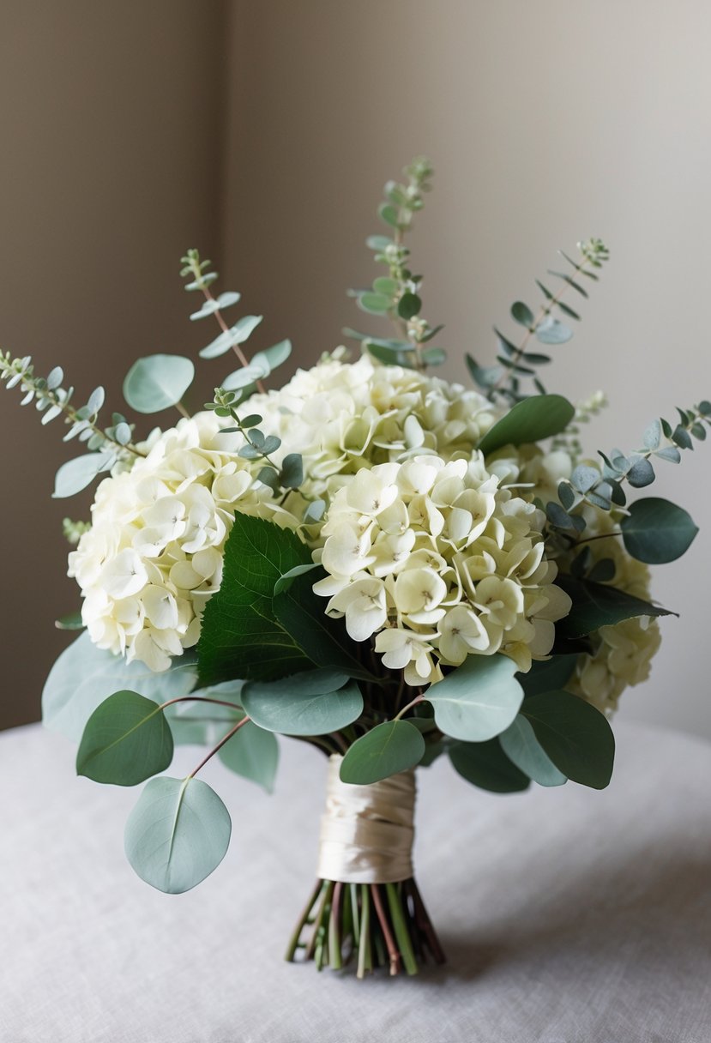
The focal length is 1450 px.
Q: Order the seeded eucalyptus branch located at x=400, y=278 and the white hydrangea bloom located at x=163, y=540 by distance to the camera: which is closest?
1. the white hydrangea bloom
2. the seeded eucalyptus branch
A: 1.
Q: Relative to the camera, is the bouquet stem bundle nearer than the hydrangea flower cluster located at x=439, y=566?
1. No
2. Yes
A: 1.
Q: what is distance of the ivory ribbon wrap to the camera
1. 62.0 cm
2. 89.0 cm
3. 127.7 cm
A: 2.
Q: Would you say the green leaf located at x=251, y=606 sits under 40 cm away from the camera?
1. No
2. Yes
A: 1.
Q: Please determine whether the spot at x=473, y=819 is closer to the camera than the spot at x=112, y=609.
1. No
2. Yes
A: 1.
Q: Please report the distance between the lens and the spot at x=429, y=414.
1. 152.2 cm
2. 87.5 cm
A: 2.
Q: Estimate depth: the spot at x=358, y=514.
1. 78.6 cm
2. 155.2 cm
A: 1.
